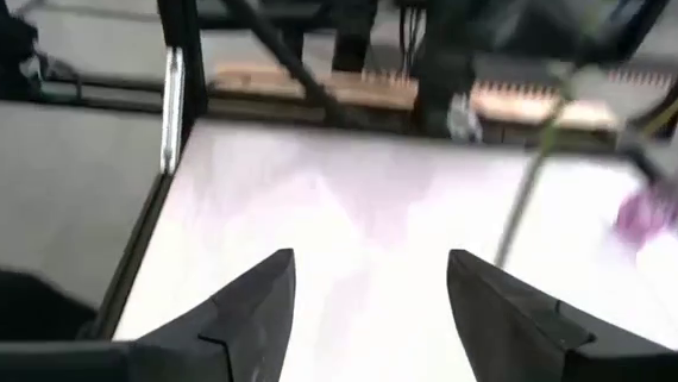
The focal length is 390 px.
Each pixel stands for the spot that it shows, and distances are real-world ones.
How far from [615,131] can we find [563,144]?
0.132 metres

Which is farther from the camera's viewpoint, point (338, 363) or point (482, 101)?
point (482, 101)

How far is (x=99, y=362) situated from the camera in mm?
34

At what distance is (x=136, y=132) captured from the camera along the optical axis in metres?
1.816

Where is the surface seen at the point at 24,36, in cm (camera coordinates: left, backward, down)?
(42.8, -52.2, -21.0)

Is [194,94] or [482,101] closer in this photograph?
[194,94]

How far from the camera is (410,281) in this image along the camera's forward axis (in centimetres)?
42.8

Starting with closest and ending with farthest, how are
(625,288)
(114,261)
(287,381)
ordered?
(287,381)
(114,261)
(625,288)

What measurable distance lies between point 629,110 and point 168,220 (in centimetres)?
318.6

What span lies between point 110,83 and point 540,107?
73.7 centimetres

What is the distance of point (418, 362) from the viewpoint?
36.3cm

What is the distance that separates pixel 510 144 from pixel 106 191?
1528mm

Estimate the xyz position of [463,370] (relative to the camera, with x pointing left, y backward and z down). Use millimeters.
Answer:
(-119, -364, 173)

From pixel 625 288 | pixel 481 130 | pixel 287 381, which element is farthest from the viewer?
pixel 481 130

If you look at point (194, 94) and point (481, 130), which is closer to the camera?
point (194, 94)

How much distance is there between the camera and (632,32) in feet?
0.709

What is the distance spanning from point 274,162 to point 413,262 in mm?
233

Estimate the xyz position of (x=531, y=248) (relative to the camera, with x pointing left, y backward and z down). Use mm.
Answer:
(-246, -491, 73)

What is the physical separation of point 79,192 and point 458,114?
60.38 inches

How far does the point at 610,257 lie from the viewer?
0.496m

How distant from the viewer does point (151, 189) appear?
1.538 ft

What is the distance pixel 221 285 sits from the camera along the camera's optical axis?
0.392 metres

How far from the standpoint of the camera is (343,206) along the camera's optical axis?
49.5 centimetres
